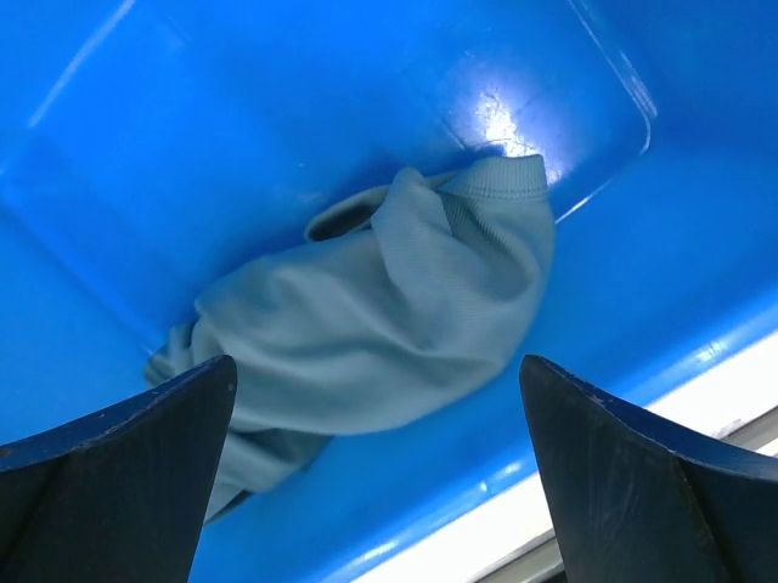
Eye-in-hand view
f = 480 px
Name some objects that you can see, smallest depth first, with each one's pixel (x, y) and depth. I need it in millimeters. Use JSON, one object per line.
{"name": "gray cloth", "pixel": [402, 299], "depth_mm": 213}
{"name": "blue plastic bin", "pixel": [150, 150], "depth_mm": 265}

